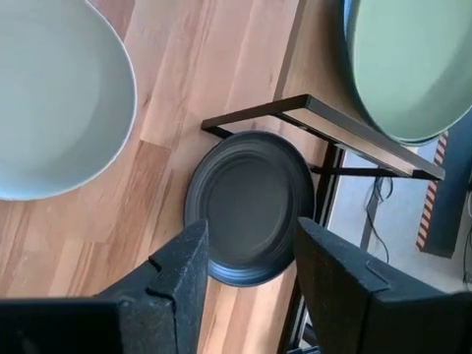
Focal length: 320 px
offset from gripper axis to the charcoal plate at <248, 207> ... Right 2.1 cm; down 13.0 cm.
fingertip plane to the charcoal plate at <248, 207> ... 28.5 cm.
